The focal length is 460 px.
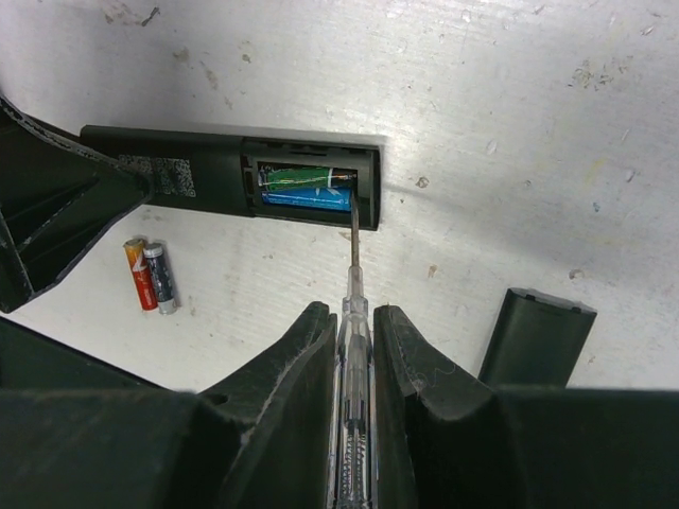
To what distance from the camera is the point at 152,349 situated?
30.8 centimetres

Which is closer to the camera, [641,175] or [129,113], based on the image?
[641,175]

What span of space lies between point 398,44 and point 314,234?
0.096 meters

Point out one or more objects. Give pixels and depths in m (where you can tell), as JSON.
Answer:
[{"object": "green-labelled battery", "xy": [298, 176], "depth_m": 0.205}, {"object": "orange-red battery", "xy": [138, 273], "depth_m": 0.268}, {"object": "black battery cover", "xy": [537, 334], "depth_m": 0.207}, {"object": "clear-handled screwdriver", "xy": [352, 255]}]

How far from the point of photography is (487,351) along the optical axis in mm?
224

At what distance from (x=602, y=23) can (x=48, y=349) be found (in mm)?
387

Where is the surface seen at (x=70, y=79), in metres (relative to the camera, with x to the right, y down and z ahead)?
(-0.136, -0.089, 0.238)

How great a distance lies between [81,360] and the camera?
33.5 cm

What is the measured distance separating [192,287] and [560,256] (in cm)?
19.8

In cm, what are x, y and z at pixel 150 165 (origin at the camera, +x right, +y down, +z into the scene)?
(-9.1, -4.3, 22.6)

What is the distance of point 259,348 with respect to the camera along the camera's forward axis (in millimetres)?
276

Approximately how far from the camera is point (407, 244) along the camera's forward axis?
8.51 inches

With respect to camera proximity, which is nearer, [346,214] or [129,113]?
[346,214]

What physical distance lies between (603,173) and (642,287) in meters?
0.054

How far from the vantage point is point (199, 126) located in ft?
0.741

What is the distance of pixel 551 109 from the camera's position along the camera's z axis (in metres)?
0.172

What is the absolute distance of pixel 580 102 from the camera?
168mm

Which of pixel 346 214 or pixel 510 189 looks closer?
pixel 510 189
